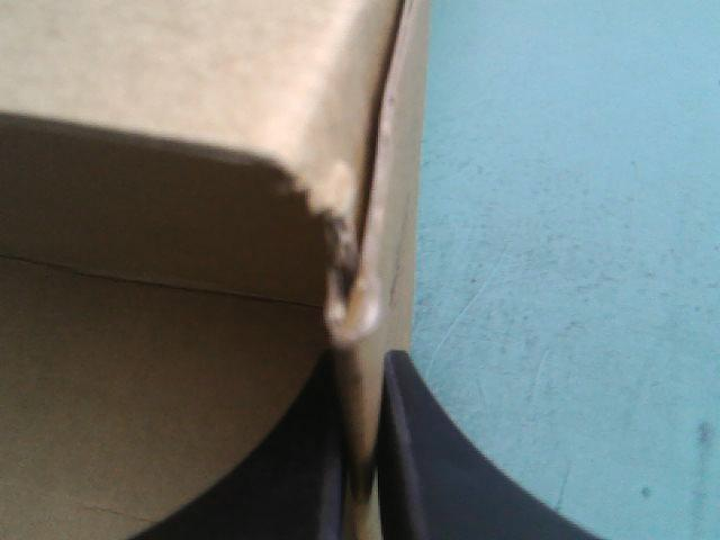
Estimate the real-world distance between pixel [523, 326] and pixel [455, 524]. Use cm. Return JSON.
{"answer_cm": 22.0}
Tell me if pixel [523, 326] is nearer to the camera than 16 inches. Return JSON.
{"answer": true}
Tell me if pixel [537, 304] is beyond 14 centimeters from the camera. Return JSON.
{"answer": true}
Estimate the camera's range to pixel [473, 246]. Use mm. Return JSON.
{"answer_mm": 294}
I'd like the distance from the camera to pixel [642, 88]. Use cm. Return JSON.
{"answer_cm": 34.5}
